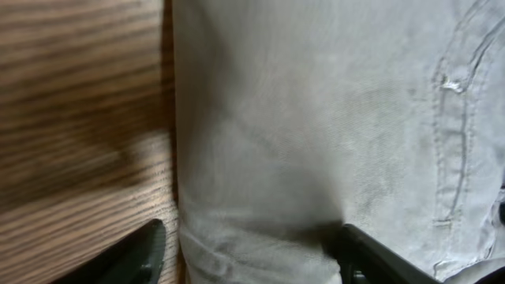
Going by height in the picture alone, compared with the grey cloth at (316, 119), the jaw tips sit lower.
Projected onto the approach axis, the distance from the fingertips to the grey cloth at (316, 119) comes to 35mm.
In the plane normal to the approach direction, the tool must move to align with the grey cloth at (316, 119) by 28mm to the right and 32mm up.
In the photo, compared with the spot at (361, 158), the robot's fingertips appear lower.
